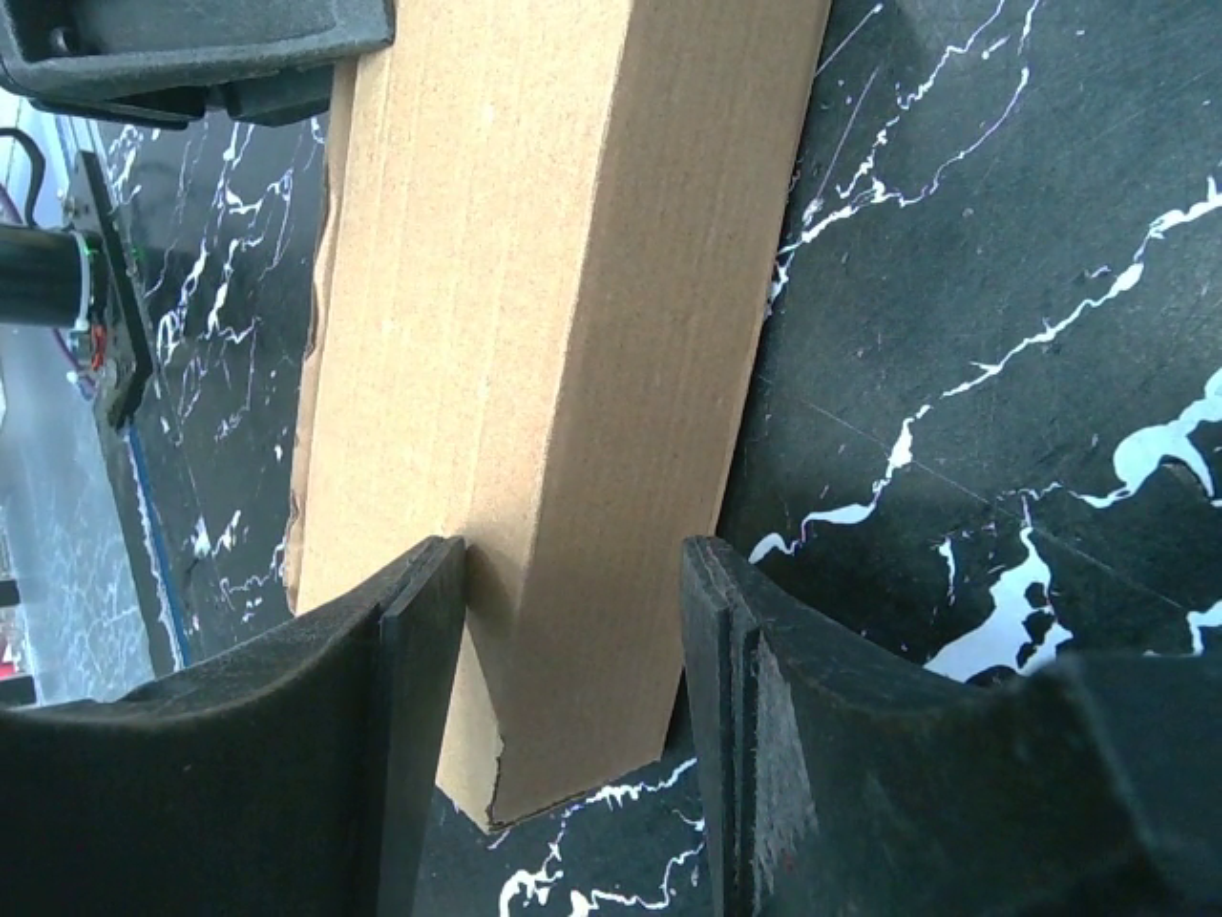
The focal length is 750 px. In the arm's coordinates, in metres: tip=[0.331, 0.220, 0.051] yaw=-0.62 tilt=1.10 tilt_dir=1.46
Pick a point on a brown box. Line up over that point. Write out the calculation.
Brown box: at (562, 172)
Going straight down, the gripper lands at: (571, 550)
Gap right in the picture ≈ 0.015 m
Gap up in the picture ≈ 0.066 m
Picture right, in the arm's axes = (cos(yaw), sin(yaw)) = (cos(-0.62), sin(-0.62)) = (0.814, -0.581)
Picture up, in the arm's axes = (-sin(yaw), cos(yaw)) = (0.581, 0.814)
Move = gap right × picture right + gap up × picture up = 0.015 × (0.814, -0.581) + 0.066 × (0.581, 0.814) = (0.051, 0.045) m
Target = tip + move = (0.331, 0.220) + (0.051, 0.045) = (0.382, 0.265) m
Length of the move = √(0.051² + 0.045²) = 0.068 m
Already lined up (within 0.02 m)? 0.068 ≥ 0.02, so no
